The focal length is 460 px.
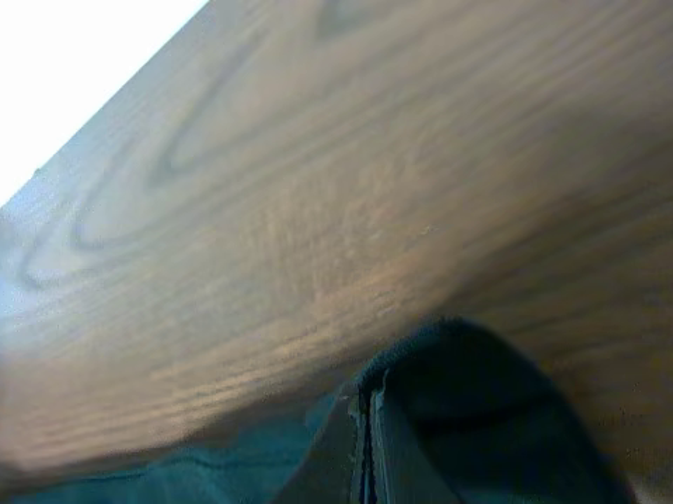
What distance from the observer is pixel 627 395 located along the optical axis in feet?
0.357

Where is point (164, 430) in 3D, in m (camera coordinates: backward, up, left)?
(-0.226, -0.086, 0.082)

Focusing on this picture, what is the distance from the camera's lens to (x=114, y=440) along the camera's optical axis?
0.823 ft

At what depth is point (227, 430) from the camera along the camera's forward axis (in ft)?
0.647

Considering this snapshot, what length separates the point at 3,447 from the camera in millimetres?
339

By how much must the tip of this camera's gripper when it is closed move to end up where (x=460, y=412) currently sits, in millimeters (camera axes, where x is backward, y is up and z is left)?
(-38, -13, -30)

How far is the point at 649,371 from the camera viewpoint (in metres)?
0.107

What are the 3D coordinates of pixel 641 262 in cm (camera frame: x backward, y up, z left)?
(-11.2, -0.3, -7.9)

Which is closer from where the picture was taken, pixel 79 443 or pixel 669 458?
pixel 669 458

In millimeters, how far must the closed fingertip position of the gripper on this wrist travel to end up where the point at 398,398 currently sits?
53

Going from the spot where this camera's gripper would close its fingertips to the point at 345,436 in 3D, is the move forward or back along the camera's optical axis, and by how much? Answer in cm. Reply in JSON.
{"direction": "back", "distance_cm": 2.2}

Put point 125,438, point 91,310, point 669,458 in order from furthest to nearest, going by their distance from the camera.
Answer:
point 91,310 → point 125,438 → point 669,458

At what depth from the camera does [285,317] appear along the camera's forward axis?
0.621 feet

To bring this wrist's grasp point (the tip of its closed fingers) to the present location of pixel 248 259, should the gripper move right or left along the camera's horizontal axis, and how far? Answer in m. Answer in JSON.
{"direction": "left", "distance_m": 0.046}

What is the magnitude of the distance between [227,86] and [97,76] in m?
0.133

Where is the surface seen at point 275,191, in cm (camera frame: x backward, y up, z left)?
(-20.9, 2.8, 2.7)

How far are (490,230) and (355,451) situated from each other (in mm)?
92

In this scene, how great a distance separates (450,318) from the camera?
14.3cm

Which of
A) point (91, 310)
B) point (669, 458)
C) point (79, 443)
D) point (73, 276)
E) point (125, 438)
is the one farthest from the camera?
point (73, 276)

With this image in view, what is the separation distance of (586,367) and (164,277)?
0.685 feet

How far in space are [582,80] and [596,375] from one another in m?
0.086

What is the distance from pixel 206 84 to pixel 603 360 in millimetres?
241

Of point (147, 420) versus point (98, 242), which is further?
point (98, 242)

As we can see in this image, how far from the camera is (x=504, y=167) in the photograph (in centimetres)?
14.1

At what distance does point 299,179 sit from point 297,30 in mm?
79

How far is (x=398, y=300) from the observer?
15.7 centimetres

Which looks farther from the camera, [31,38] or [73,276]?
[73,276]
